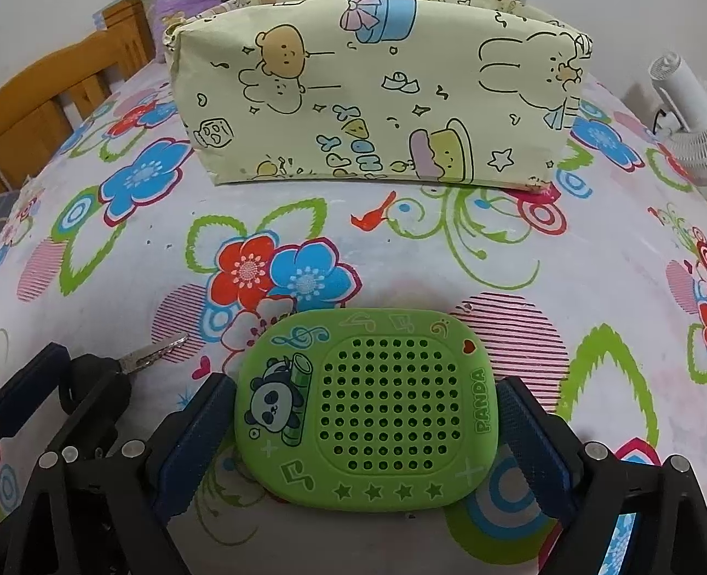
Q: Okay, the spot at pixel (x=478, y=235) versus the spot at pixel (x=172, y=342): which one's closer to the camera?
A: Of the two, the spot at pixel (x=478, y=235) and the spot at pixel (x=172, y=342), the one nearest the camera is the spot at pixel (x=172, y=342).
Q: Give me the depth of the spot at pixel (x=511, y=238).
A: The camera is separated from the spot at pixel (x=511, y=238) by 0.154 meters.
Q: In terms of distance to the camera, which is greater: the spot at pixel (x=438, y=150) or the spot at pixel (x=167, y=503)?
A: Of the pair the spot at pixel (x=438, y=150) and the spot at pixel (x=167, y=503), the one farther out is the spot at pixel (x=438, y=150).
